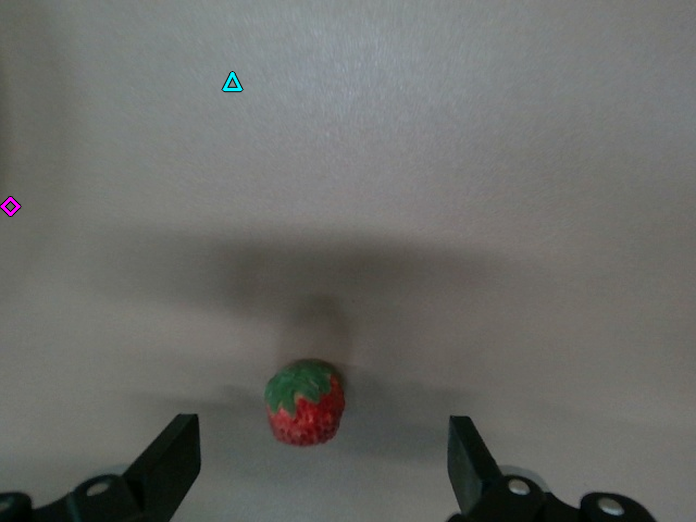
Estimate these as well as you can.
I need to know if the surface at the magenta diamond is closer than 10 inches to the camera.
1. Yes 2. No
1
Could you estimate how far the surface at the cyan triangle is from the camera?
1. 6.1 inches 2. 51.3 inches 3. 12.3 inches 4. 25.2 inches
1
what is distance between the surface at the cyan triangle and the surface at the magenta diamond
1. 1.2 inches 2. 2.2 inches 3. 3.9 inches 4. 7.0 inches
3
